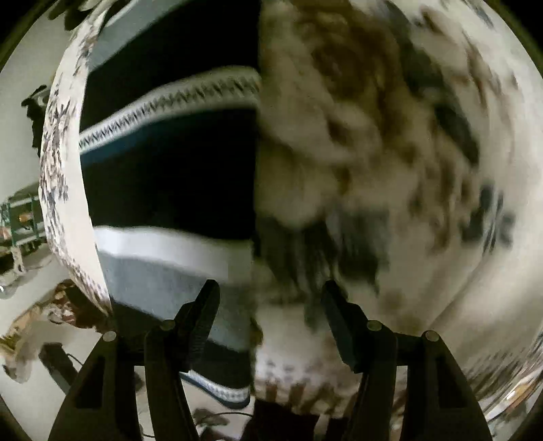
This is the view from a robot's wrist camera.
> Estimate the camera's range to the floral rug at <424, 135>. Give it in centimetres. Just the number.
10
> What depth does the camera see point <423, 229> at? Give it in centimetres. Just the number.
11
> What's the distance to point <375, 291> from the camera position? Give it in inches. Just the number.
5
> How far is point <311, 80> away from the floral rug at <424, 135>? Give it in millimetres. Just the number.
84
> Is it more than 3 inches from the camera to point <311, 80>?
yep
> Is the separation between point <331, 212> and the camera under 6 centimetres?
nope
